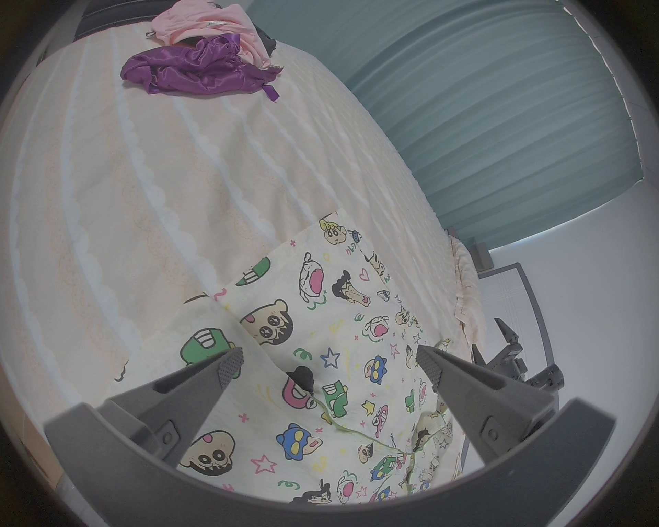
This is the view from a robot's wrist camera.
- how much further is point [269, 167] than point [238, 302] from the cam
Tell me briefly.
- It's 7.7 centimetres farther away.
- Say the depth of point [272, 152]. Tell me briefly.
- Point [272, 152] sits about 22.8 centimetres away.
- Let me know the depth of point [425, 230]. Tell me briefly.
- 67.4 centimetres or so.
